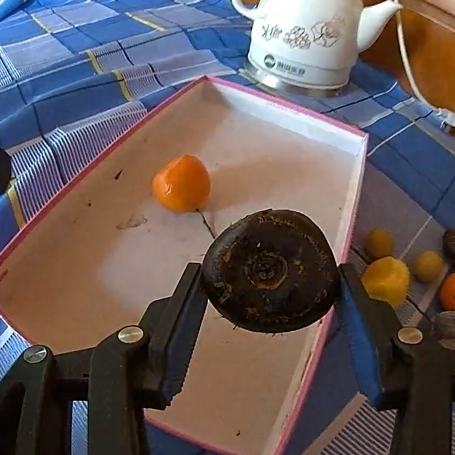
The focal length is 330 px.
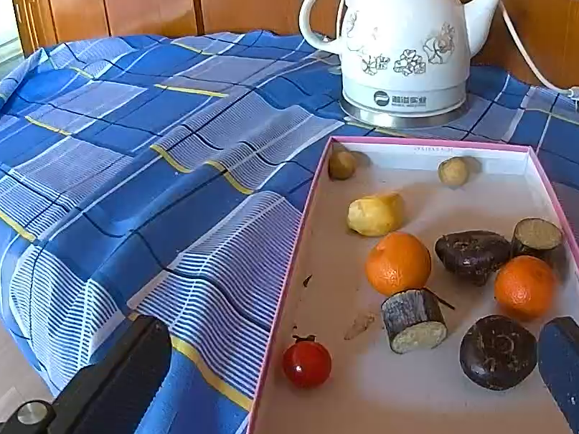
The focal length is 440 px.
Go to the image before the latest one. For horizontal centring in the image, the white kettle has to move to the left.
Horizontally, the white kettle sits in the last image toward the right.
